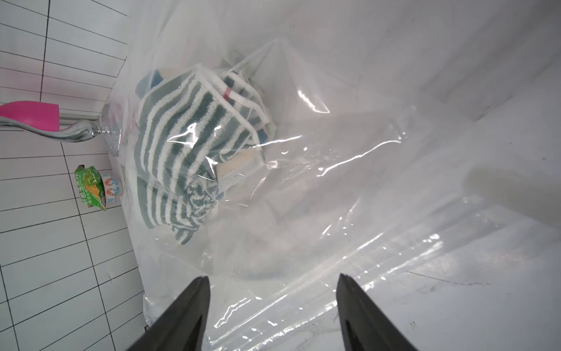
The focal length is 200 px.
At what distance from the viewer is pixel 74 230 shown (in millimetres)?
625

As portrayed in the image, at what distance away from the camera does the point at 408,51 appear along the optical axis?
0.181m

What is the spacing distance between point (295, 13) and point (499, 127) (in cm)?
22.9

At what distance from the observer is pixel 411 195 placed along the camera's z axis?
193mm

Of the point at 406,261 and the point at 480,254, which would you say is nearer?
the point at 480,254

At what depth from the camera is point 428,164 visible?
0.182 m

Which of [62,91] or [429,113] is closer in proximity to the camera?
[429,113]

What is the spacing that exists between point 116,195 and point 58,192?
0.592 ft

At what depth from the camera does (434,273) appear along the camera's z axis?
0.190m

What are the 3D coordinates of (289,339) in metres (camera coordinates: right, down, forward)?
(0.026, 0.239, 0.307)

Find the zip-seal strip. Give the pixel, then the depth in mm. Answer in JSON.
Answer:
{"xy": [379, 258], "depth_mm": 218}

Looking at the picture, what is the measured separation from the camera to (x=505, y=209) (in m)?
0.158

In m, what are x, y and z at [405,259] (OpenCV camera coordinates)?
(0.137, 0.080, 0.203)

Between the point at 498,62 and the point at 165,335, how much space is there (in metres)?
0.259

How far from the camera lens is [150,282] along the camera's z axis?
0.612 meters

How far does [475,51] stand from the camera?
157 millimetres

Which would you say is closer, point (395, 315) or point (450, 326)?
point (450, 326)

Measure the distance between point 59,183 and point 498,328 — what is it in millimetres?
1002
